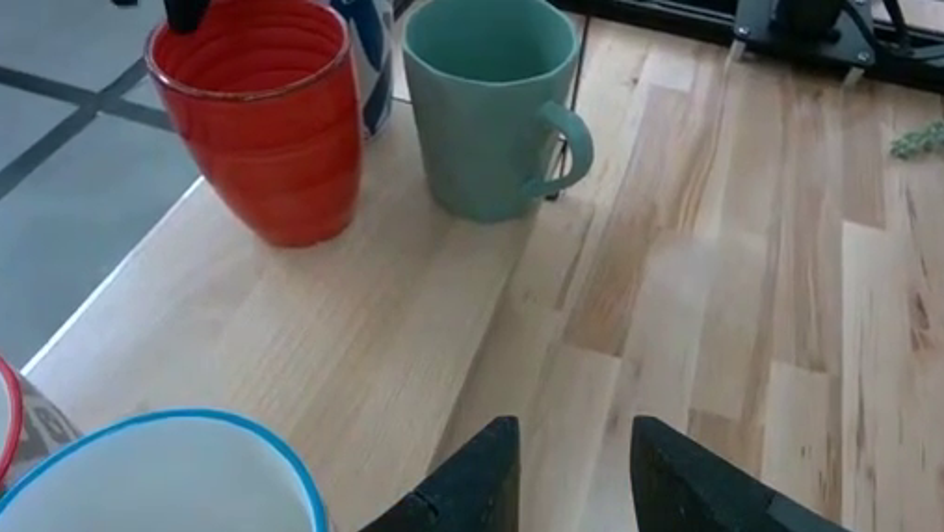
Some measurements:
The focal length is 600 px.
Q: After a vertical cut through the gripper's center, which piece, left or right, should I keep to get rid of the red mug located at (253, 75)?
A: right
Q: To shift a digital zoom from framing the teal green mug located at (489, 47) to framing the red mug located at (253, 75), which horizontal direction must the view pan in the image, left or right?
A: left
